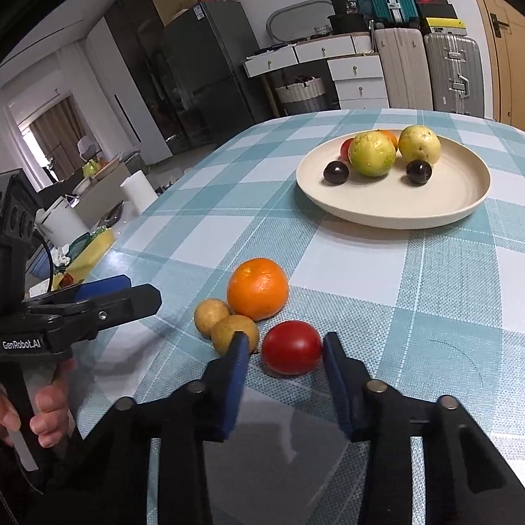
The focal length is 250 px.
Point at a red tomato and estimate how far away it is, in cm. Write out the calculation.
Location: (292, 349)
Opposite edges: (291, 320), (291, 374)
Span in pixels = 374 − 320 = 54 px
Real span ≈ 2.8 cm
Depth = focal length × real span / span in pixels = 250 × 2.8 / 54 = 13.0 cm
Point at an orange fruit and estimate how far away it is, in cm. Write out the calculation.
Location: (258, 286)
Opposite edges: (247, 316), (270, 260)
Span in pixels = √((270 − 247)² + (316 − 260)²) = 61 px
Real span ≈ 3.8 cm
Depth = focal length × real span / span in pixels = 250 × 3.8 / 61 = 15.6 cm
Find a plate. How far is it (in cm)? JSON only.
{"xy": [389, 201], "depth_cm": 20.1}
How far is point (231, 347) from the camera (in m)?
0.107
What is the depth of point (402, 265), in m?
0.158
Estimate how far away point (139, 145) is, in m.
2.494
